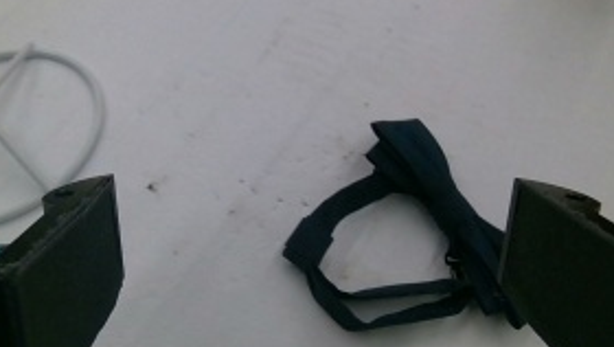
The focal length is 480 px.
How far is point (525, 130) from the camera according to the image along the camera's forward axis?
0.30m

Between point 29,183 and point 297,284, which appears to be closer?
point 297,284

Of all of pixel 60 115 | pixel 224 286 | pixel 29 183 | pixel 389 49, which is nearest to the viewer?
pixel 224 286

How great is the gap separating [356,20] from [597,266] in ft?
0.96

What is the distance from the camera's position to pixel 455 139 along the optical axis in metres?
0.29

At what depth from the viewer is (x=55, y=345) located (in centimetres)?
6.9

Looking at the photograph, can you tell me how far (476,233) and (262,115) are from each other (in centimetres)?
14.2

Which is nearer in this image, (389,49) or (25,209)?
(25,209)

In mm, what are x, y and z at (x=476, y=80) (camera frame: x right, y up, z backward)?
(109, 60, -318)

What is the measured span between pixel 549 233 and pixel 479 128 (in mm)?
221

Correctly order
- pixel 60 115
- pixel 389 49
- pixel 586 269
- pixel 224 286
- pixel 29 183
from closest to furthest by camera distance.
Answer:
pixel 586 269 < pixel 224 286 < pixel 29 183 < pixel 60 115 < pixel 389 49

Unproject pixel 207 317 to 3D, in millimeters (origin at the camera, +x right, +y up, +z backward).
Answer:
(-50, -72, -233)

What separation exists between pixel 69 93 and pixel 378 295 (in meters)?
0.23

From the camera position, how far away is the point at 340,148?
28.8 cm

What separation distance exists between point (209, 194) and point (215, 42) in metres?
0.12

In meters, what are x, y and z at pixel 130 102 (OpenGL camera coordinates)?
(-0.115, 0.046, -0.301)

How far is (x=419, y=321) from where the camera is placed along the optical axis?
23.6 cm

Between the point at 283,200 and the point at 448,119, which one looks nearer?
the point at 283,200

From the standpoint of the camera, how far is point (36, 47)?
32.3 centimetres

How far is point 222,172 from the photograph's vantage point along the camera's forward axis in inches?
10.88

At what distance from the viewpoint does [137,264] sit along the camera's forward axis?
0.24m

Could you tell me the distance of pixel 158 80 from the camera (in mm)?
311

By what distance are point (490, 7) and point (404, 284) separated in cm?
22.1
